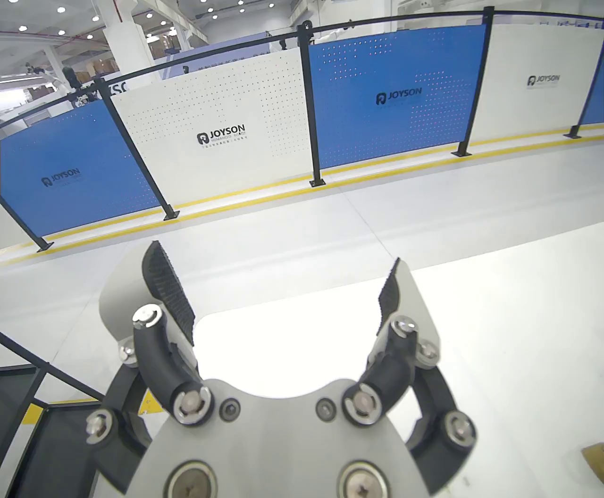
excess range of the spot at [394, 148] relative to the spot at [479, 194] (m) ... 0.4
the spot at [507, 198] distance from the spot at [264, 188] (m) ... 1.9
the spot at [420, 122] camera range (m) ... 1.9
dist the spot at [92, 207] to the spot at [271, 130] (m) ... 1.8
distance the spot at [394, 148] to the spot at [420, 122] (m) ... 0.3
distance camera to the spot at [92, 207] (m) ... 2.0
